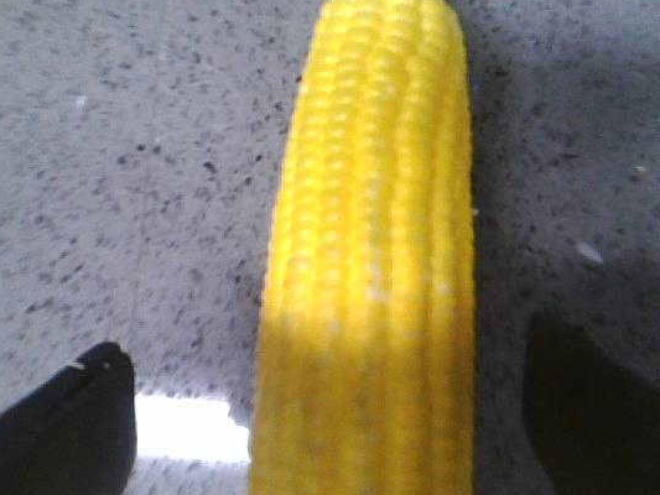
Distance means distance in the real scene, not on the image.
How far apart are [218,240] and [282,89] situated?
4.8 cm

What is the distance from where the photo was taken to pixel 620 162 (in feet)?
0.533

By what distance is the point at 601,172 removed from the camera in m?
0.163

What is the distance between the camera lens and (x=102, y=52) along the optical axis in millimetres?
185

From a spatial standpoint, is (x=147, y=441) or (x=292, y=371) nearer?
(x=292, y=371)

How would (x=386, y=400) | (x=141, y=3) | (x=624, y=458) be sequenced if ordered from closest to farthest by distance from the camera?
(x=624, y=458)
(x=386, y=400)
(x=141, y=3)

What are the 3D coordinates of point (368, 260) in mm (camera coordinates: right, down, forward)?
(8, 3, 121)

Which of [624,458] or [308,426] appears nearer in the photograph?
[624,458]

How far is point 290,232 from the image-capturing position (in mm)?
131

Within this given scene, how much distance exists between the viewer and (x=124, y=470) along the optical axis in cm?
11.2

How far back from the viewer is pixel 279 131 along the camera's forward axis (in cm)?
17.5

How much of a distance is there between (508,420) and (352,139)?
0.085 meters

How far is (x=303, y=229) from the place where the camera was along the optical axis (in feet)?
0.420

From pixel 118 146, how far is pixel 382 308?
10.5cm

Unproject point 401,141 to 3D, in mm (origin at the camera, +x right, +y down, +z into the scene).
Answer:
(15, -22, 126)

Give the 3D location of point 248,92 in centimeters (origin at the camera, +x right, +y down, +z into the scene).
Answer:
(-2.4, -4.6, 17.8)

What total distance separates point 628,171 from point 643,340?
4.4cm

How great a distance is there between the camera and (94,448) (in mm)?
100

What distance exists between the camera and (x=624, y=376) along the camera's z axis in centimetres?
9.5

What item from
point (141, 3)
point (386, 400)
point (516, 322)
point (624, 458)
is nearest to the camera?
point (624, 458)

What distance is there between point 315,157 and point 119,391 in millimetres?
60

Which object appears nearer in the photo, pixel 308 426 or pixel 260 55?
pixel 308 426
